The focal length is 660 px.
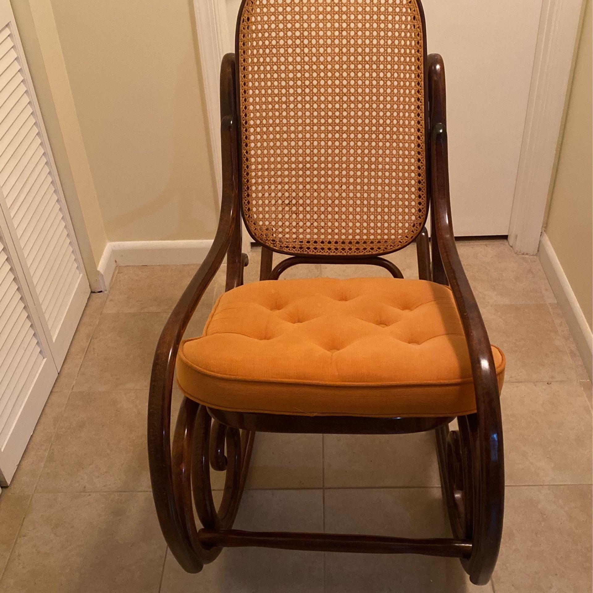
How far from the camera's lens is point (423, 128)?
1352mm

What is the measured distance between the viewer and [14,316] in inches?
60.3

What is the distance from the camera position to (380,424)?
1083mm

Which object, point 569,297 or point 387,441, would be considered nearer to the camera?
point 387,441

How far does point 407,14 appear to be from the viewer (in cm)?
131

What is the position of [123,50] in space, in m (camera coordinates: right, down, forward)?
(-0.47, -0.68, 1.81)

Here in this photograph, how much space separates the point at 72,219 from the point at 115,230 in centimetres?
23

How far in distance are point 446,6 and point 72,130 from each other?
3.59 feet

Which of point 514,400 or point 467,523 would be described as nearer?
point 467,523

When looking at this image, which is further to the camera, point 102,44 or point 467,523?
point 102,44

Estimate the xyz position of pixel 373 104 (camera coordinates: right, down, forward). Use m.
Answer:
(0.16, -0.40, 1.38)

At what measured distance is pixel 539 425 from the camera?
61.9 inches

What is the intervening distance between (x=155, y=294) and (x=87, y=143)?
49cm

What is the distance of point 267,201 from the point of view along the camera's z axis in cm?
145

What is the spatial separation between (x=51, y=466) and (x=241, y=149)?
33.4 inches

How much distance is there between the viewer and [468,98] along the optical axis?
1.93 metres

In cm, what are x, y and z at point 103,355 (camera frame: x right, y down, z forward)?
(-54, 16, 183)

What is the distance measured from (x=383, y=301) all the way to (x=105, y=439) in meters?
0.79

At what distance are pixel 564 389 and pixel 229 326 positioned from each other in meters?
0.95

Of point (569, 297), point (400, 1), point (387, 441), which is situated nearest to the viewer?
point (400, 1)

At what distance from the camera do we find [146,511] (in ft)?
4.66

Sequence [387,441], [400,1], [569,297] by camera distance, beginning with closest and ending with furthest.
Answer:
[400,1], [387,441], [569,297]

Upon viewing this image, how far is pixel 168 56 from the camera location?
1.82 metres
